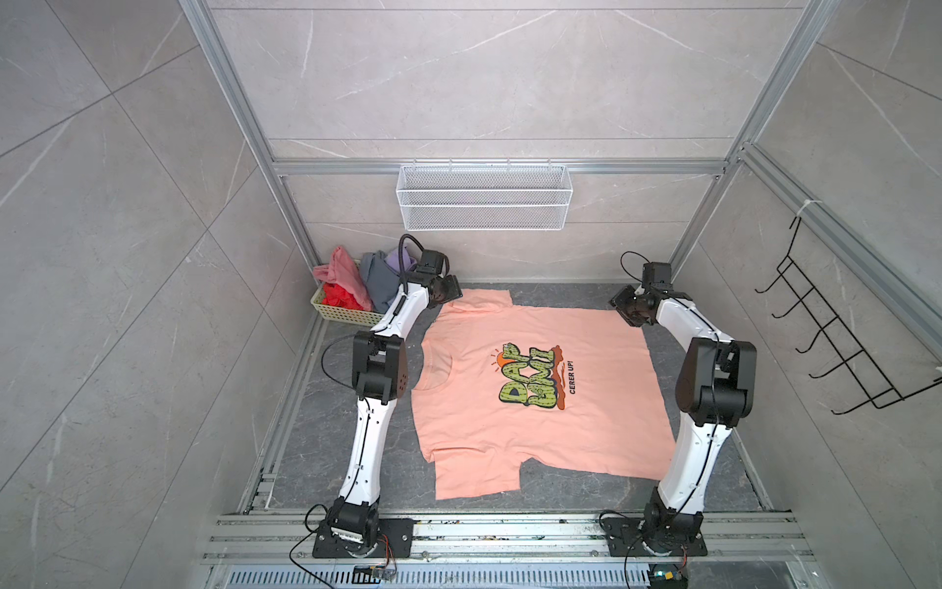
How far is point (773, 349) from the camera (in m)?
0.84
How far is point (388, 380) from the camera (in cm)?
67.0
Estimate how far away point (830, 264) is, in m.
0.70
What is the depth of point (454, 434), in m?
0.89
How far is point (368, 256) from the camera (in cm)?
112.1
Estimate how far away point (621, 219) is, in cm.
107.7
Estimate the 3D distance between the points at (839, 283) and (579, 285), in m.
0.64
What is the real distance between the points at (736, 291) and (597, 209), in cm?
43.2
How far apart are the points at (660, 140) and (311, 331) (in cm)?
114.7
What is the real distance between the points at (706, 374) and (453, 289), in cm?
63.1
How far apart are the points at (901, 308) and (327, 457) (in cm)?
111.7
